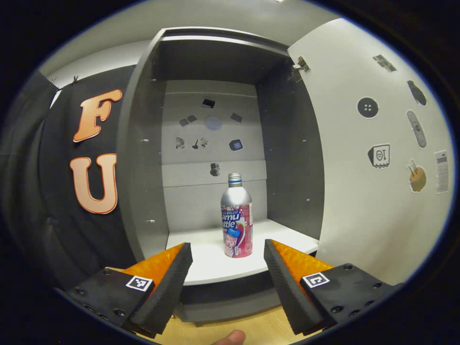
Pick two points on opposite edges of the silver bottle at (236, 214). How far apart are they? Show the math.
True size ≈ 5.8 cm
Endpoints: (221, 216), (252, 214)
Size in the image = sqrt((252 - 221)^2 + (216 - 214)^2) = 31 px
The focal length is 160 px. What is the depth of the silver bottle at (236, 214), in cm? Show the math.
Distance = focal length * true size / size in the image = 160 * 5.8 / 31 = 29.9 cm
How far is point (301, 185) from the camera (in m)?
0.377
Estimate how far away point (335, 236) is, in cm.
23.9
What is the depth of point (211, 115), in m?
0.508
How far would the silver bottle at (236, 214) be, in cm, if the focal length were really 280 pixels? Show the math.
Distance = focal length * true size / size in the image = 280 * 5.8 / 31 = 52.4 cm
